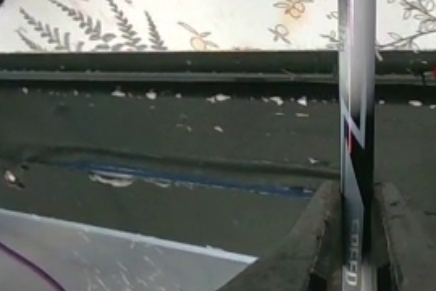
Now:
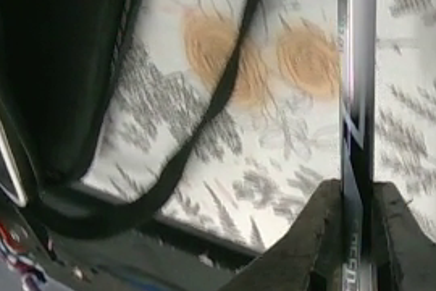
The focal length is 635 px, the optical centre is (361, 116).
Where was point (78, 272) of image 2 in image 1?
[10, 176]
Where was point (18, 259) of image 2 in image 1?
out of view
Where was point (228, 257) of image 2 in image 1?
[137, 80]
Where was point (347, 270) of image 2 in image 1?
moved
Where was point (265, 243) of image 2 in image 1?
[163, 38]
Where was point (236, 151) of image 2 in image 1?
out of view
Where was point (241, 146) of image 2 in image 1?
out of view
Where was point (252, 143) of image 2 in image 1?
out of view
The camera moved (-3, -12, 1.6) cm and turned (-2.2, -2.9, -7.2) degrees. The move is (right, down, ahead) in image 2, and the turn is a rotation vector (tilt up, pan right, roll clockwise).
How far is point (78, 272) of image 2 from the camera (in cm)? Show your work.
In image 1: (10, 176)
Lens distortion: small
Corrected for the turn = (10, 176) rotated by (2.2, 2.9, 7.2) degrees = (48, 109)
Shift in y = 109 - 272 = -163 px
Pixels from centre = 109 - 116 = -7 px
Depth = (focal length × move down - pixels from centre × move ahead) / shift = (635 × (-12) - (-7) × 1.6) / (-163) = (-7620 - (-11.2)) / (-163) = -7608.8 / (-163) = 46.7 cm
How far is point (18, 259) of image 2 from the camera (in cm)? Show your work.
In image 1: out of view, so can't triangulate
Estimated depth ≈ 56.7 cm
